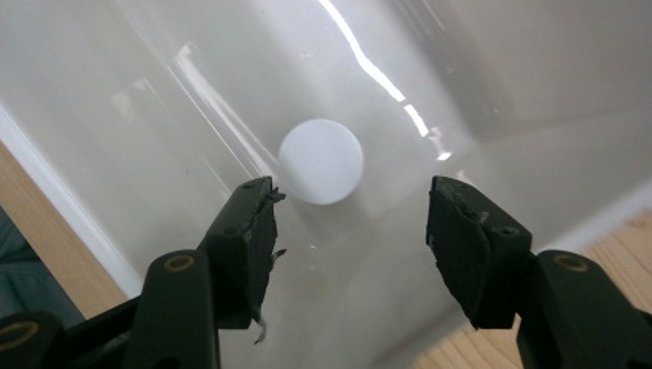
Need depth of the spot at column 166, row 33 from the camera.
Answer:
209 millimeters.
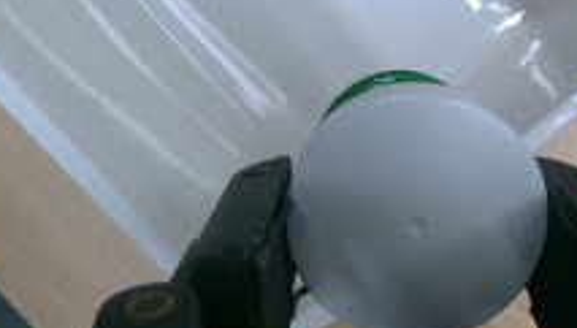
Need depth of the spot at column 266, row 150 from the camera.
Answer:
285 millimeters.
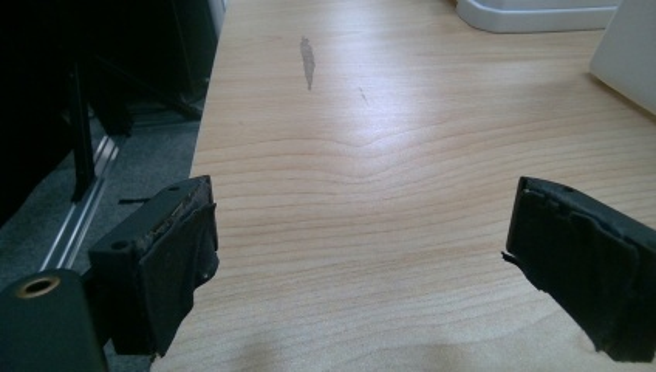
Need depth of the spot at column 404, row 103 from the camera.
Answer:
216 millimeters.
